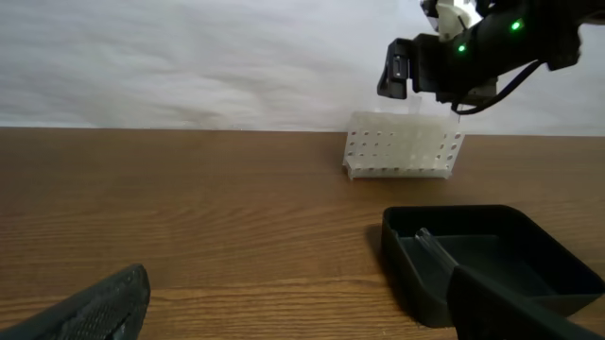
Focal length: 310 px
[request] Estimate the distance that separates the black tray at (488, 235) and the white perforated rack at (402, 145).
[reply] about 6.8 inches
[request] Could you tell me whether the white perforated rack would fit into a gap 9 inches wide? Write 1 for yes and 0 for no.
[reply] 1
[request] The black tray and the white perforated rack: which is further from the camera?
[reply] the white perforated rack
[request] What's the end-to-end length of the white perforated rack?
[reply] about 7.4 inches
